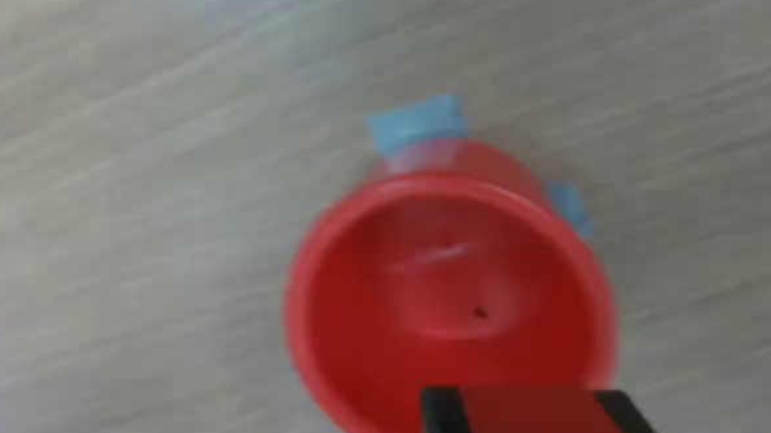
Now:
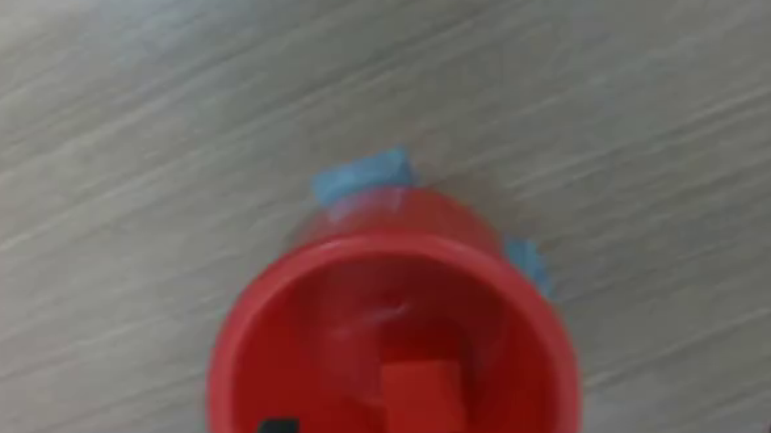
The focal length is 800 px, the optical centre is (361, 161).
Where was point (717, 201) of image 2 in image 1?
[754, 155]
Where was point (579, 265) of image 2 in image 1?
[617, 211]
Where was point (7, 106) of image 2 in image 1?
[104, 46]
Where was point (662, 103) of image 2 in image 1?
[704, 59]
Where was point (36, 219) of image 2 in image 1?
[127, 148]
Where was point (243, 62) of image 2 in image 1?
[311, 11]
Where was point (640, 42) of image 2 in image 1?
[684, 0]
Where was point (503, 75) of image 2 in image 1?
[551, 29]
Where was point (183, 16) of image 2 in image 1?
out of view
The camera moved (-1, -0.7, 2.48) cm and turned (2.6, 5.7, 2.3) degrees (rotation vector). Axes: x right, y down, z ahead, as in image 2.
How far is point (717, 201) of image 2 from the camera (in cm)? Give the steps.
Same point in image 1: (754, 155)
Lens distortion: small
Without the rotation = (754, 155) rotated by (-2.6, -5.7, -2.3) degrees = (660, 177)
Shift in x = 660 - 717 = -57 px
Pixels from centre = 660 - 361 = 299 px
Depth = (focal length × move right - pixels from centre × move ahead) / shift = (800 × (-1) - 299 × 2.48) / (-57) = (-800 - 741.52) / (-57) = -1541.52 / (-57) = 27.0 cm
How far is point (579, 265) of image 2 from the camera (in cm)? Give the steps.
Same point in image 1: (617, 211)
Lens distortion: small
Without the rotation = (617, 211) rotated by (-2.6, -5.7, -2.3) degrees = (535, 237)
Shift in x = 535 - 579 = -44 px
Pixels from centre = 535 - 361 = 174 px
Depth = (focal length × move right - pixels from centre × move ahead) / shift = (800 × (-1) - 174 × 2.48) / (-44) = (-800 - 431.52) / (-44) = -1231.52 / (-44) = 28.0 cm
